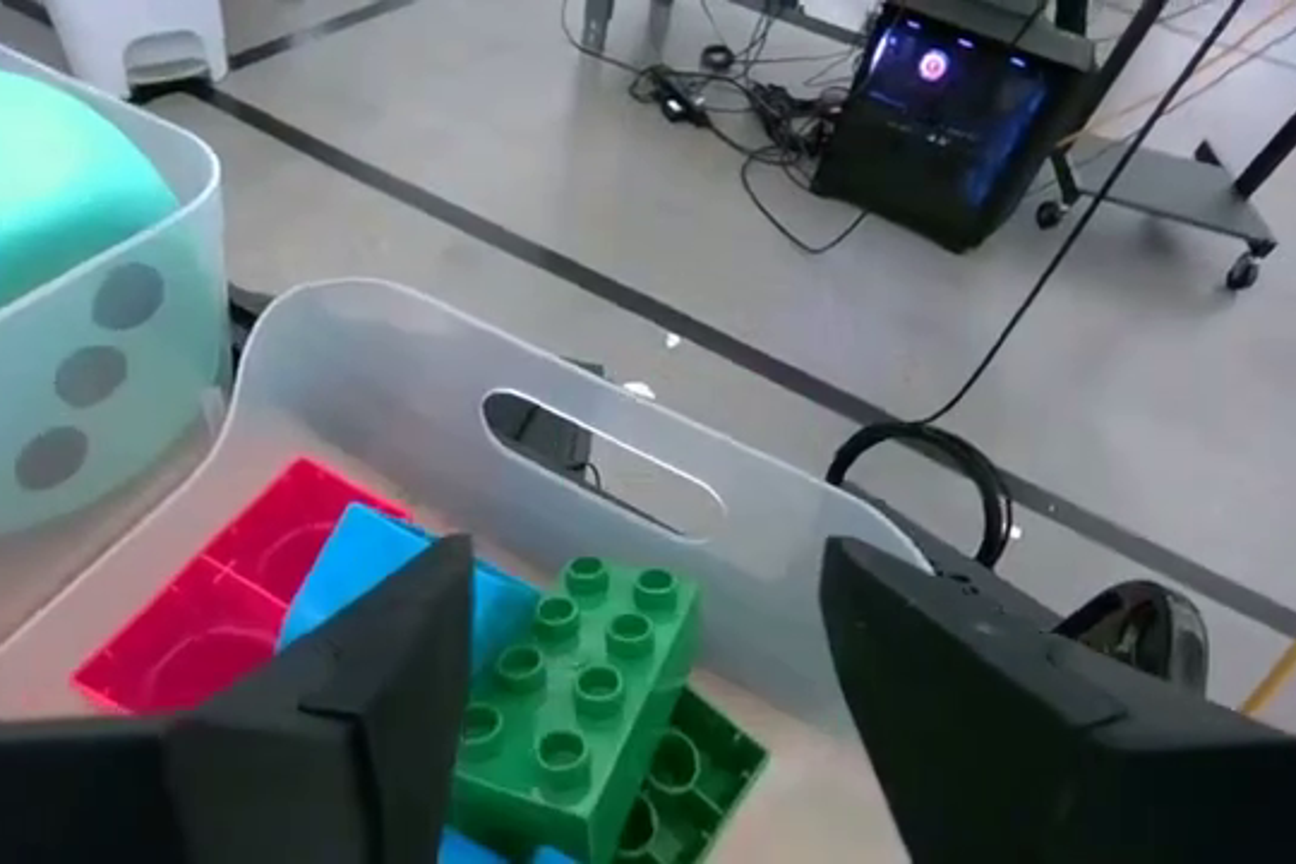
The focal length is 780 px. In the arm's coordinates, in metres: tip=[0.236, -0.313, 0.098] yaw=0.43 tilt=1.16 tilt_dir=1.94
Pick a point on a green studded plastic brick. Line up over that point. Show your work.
Green studded plastic brick: at (591, 685)
Going straight down, the gripper lands at: (611, 705)
Offset right in the picture ≈ -0.003 m
Offset up in the picture ≈ 0.003 m
Picture right, in the arm's axes = (cos(yaw), sin(yaw)) = (cos(0.43), sin(0.43)) = (0.909, 0.417)
Picture up, in the arm's axes = (-sin(yaw), cos(yaw)) = (-0.417, 0.909)
Move = offset right × picture right + offset up × picture up = -0.003 × (0.909, 0.417) + 0.003 × (-0.417, 0.909) = (-0.004, 0.001) m
Target = tip + move = (0.236, -0.313) + (-0.004, 0.001) = (0.232, -0.312) m
Distance to move = √((-0.004)² + 0.001²) = 0.004 m
Already lined up (within 0.02 m)? 0.004 < 0.02, so yes
